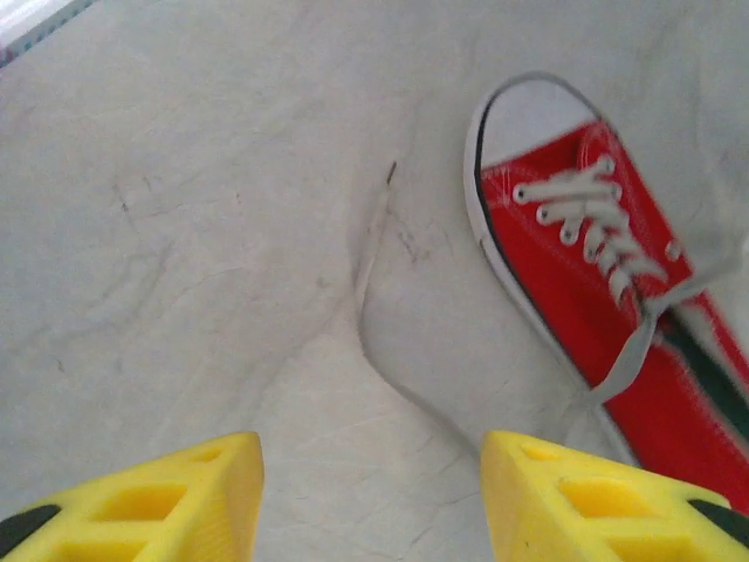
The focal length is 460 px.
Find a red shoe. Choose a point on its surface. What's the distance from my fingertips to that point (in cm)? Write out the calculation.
Where the fingertips would meet: at (371, 456), depth ≈ 9.3 cm
Red shoe: at (574, 233), depth ≈ 23.0 cm
Forward = object depth − fingertip depth = 23.0 − 9.3 = 13.7 cm
Right of the fingertips ≈ 10.3 cm
Down from the fingertips ≈ -6.0 cm
Straight-line distance = √(forward² + right² + down²) = √(13.7² + 10.3² + (-6.0)²) = 18.2 cm
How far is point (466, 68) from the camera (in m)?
0.313
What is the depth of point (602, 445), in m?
0.239
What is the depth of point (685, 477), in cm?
19.5
